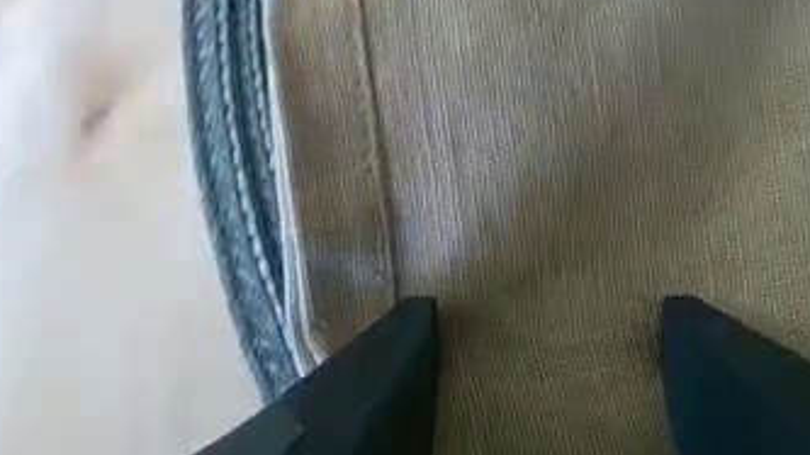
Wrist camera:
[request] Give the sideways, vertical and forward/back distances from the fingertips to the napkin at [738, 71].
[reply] right: 27 mm, up: 34 mm, forward: 15 mm
